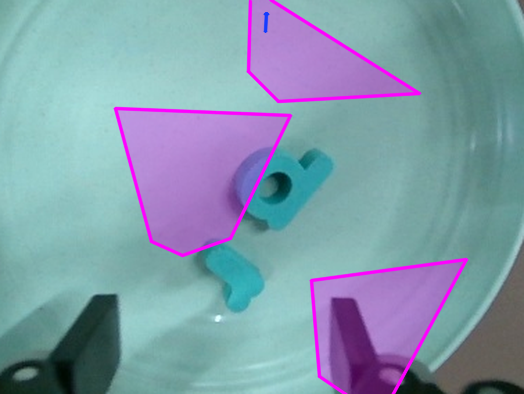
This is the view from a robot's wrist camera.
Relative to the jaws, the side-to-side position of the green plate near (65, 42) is 1.8 in left.
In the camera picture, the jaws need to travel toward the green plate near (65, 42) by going up.
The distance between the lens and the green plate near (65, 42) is 6.1 in.
